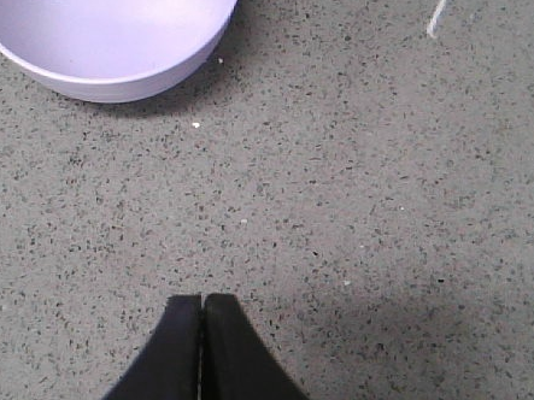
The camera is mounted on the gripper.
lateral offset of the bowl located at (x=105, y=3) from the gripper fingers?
Just about 0.054 metres left.
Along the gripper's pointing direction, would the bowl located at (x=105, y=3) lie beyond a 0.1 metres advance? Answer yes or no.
Yes.
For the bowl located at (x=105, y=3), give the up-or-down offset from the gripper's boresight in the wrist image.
You need 0.047 metres up.
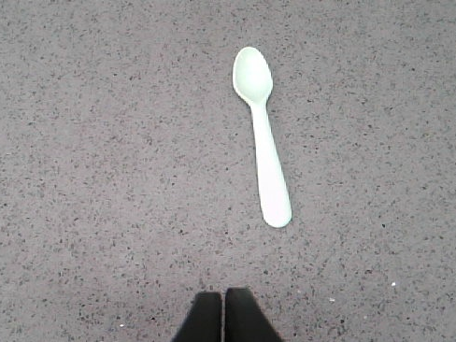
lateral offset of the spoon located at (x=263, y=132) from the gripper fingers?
Just about 0.037 metres right.
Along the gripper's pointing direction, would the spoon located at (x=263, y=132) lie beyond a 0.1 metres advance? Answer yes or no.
Yes.
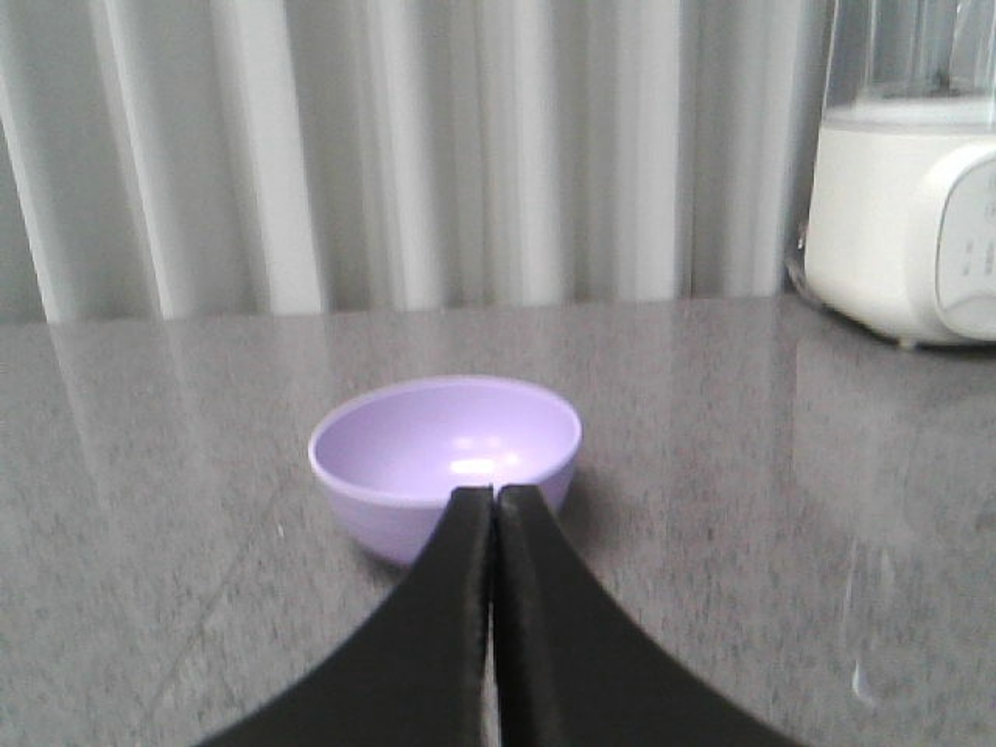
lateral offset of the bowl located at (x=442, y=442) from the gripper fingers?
Just about 0.027 metres left.
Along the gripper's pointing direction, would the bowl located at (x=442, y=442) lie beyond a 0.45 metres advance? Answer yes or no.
No.
